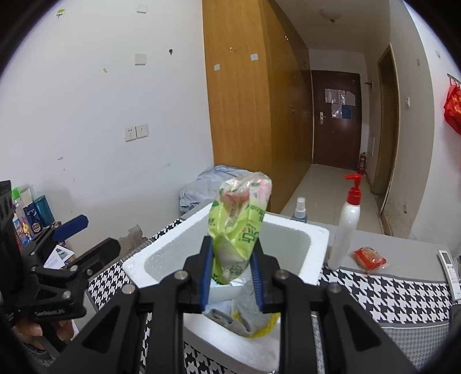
The estimated length of the soft green plastic packet at <239, 227> is 84 mm.
The red packet at <369, 259> appears at a camera distance of 276 mm.
Taking depth into account, the soft green plastic packet at <239, 227> and the red packet at <369, 259> are 359 mm apart.
The soft green plastic packet at <239, 227> appears at a camera distance of 106 mm.
Of the open white foam box and the small spray bottle, nearest the camera position is the open white foam box.
